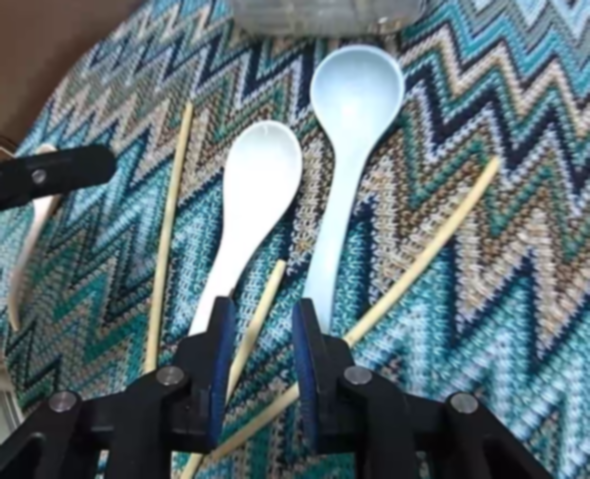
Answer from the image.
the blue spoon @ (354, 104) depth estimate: 171 mm
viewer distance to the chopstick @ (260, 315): 160 mm
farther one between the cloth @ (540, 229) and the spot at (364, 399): The cloth @ (540, 229)
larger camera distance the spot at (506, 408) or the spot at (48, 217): The spot at (48, 217)
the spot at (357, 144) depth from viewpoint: 169 mm
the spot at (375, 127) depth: 166 mm
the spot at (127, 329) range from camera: 178 mm
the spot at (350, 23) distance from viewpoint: 189 mm
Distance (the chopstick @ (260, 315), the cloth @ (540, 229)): 139 mm
